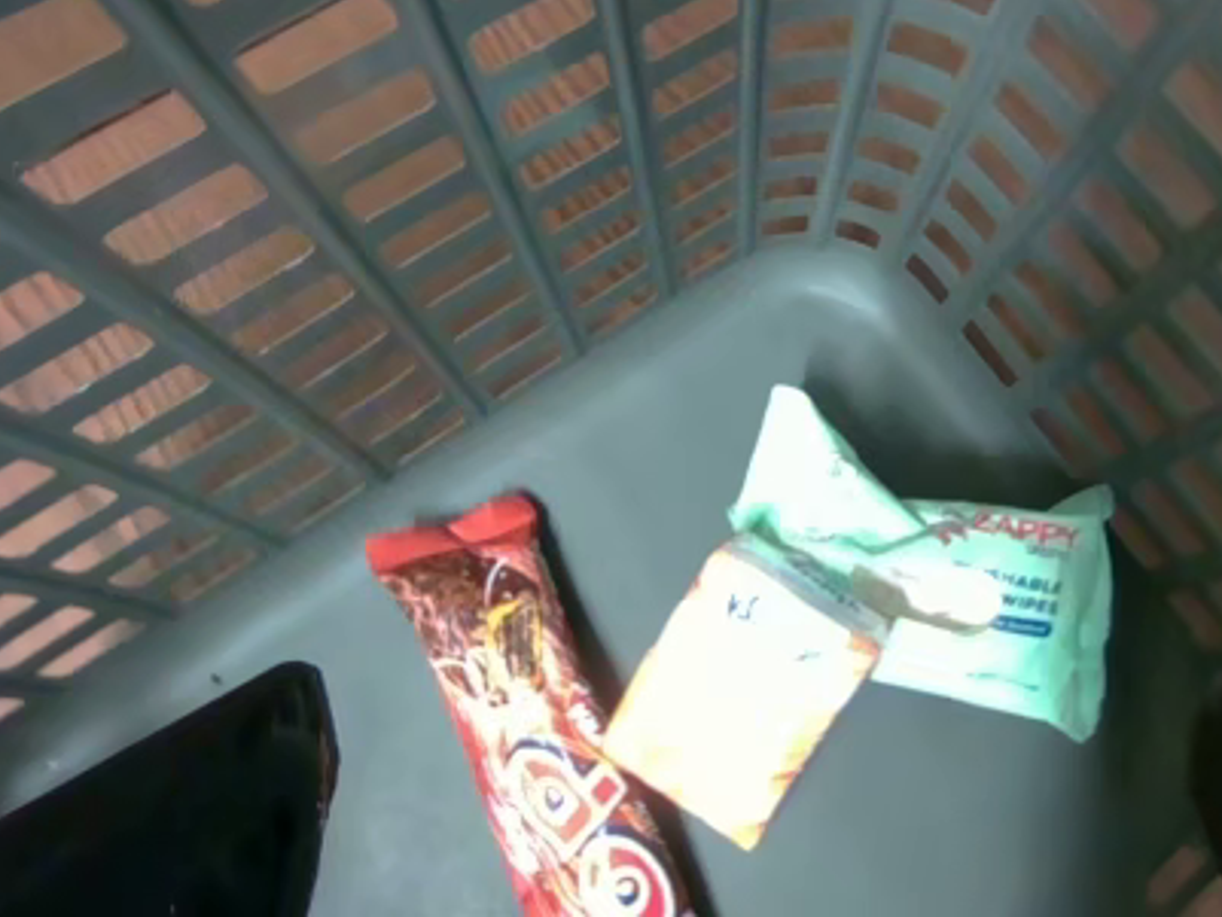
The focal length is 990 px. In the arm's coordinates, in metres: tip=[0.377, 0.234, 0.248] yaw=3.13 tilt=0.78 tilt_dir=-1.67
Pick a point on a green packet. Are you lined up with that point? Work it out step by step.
Green packet: pixel (1022, 668)
Spot straight below the gripper: (698, 706)
Offset right in the picture ≈ 0.096 m
Offset up in the picture ≈ 0.011 m
Picture right, in the arm's axes = (cos(yaw), sin(yaw)) = (cos(3.13), sin(3.13)) = (-1.000, 0.012)
Picture up, in the arm's axes = (-sin(yaw), cos(yaw)) = (-0.012, -1.000)
Move = offset right × picture right + offset up × picture up = 0.096 × (-1.000, 0.012) + 0.011 × (-0.012, -1.000) = (-0.096, -0.010) m
Goal = tip + move = (0.377, 0.234) + (-0.096, -0.010) = (0.281, 0.224) m
Distance to move = √((-0.096)² + (-0.010)²) = 0.097 m
Lined up (within 0.02 m)? 0.097 ≥ 0.02, so no
